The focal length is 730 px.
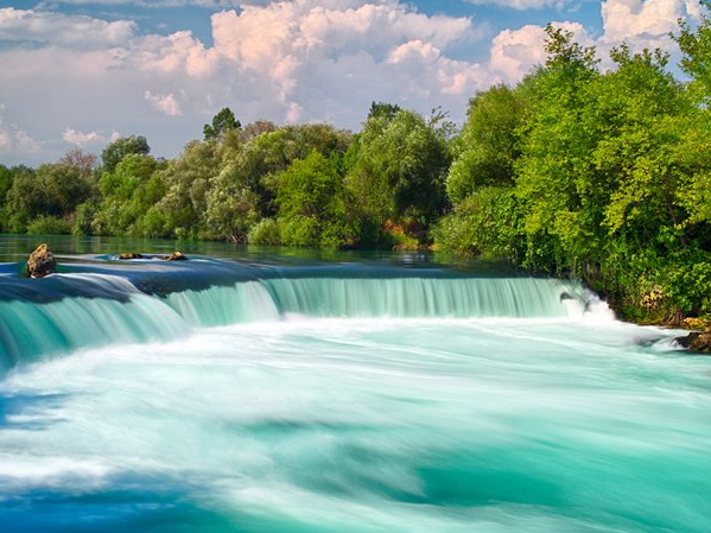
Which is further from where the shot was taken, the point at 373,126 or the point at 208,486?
the point at 373,126

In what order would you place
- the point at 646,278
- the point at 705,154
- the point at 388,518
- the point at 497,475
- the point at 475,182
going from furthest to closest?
1. the point at 475,182
2. the point at 646,278
3. the point at 705,154
4. the point at 497,475
5. the point at 388,518

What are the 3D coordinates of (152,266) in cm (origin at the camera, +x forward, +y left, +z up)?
(2334, 645, 0)

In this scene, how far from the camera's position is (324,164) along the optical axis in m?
49.5

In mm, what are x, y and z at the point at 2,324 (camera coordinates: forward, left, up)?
(12429, 5943, -981)

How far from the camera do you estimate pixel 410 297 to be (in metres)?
21.7

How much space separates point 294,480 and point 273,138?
49.9 metres

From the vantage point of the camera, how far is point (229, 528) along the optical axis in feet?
21.1

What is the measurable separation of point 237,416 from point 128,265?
15.1m

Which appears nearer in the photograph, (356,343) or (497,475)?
(497,475)

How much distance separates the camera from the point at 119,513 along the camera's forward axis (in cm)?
662

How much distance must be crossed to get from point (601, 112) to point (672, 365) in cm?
734

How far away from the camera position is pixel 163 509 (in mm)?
6748

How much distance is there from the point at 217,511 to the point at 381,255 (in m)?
31.1

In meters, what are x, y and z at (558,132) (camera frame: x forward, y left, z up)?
(19.44, -5.44, 3.59)

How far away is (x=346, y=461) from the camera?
846 cm

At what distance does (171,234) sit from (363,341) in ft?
148

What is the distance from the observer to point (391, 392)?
469 inches

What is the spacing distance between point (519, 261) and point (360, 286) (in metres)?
6.34

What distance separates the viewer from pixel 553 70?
22551 mm

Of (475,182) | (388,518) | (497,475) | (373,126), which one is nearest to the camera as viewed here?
(388,518)

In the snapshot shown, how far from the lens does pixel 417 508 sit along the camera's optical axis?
7.10 metres

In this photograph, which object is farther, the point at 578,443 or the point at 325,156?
the point at 325,156
